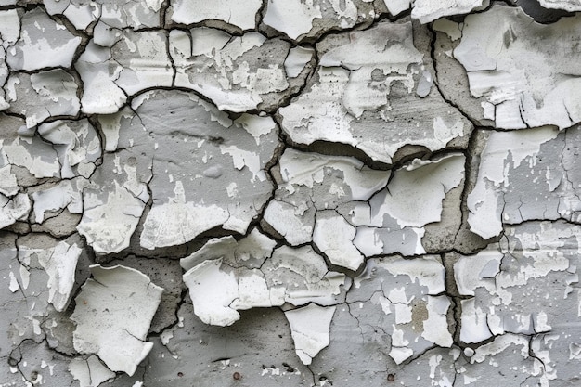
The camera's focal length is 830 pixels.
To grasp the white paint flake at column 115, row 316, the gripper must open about 60 mm.
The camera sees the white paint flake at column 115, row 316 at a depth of 477 mm.
